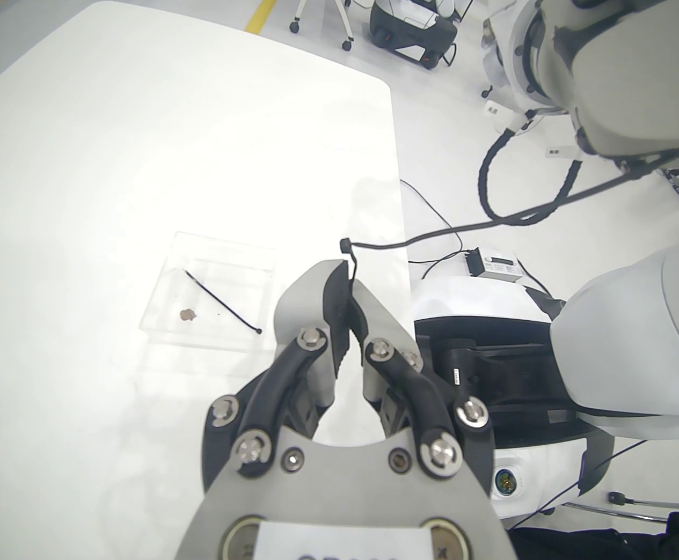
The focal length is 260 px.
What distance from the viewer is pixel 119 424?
0.20 meters

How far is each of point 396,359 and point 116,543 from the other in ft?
0.83

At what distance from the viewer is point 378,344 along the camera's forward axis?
0.297ft

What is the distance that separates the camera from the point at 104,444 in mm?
188

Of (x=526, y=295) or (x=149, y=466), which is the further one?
(x=526, y=295)

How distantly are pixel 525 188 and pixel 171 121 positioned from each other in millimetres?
2136

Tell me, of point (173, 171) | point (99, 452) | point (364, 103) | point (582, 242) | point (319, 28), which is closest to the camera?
point (99, 452)

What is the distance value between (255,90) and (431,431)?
52.2 centimetres

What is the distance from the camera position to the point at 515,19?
0.14 metres

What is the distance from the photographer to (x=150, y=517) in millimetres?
177

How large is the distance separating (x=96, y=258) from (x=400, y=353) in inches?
11.91

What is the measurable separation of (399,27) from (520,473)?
265.4 centimetres

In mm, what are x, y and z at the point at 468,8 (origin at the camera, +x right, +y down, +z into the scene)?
(1679, -3571, 3007)

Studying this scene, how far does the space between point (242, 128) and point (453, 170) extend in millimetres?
1579

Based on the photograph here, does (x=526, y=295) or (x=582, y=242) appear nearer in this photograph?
(x=526, y=295)

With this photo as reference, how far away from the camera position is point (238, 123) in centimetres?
37.2

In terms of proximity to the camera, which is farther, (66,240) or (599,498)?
(599,498)

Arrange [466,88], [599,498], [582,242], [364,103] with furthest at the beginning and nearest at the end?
1. [466,88]
2. [582,242]
3. [599,498]
4. [364,103]

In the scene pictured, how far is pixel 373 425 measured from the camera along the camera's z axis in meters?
0.25

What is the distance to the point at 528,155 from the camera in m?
1.96

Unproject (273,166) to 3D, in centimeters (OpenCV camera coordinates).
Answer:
(-9.2, -15.8, 35.6)

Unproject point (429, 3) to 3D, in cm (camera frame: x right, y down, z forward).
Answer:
(69.1, -217.0, 182.5)

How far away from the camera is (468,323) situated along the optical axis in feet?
2.19
